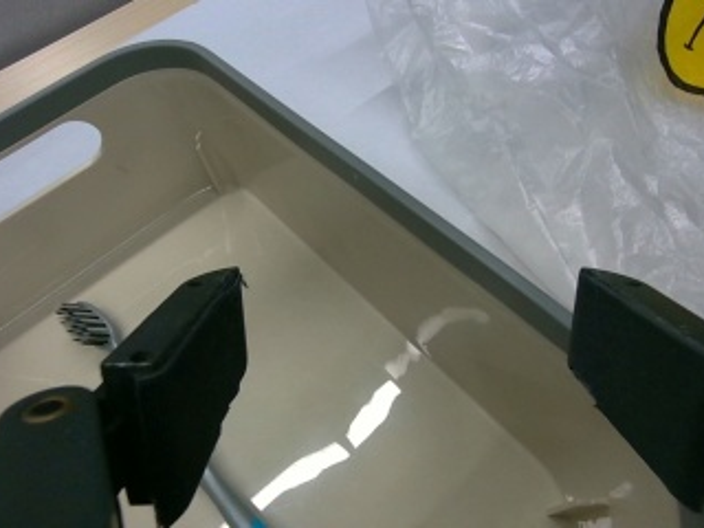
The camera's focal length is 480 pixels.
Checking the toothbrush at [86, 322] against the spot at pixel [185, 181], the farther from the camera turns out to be the spot at pixel [185, 181].
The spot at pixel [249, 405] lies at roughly 0.210 meters from the camera.
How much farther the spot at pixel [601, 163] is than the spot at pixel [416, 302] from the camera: 0.064 meters.
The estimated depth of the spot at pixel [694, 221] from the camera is 0.225 meters.
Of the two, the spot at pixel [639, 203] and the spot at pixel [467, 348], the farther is the spot at pixel [639, 203].
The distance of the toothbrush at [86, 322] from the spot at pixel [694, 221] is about 0.294 meters.
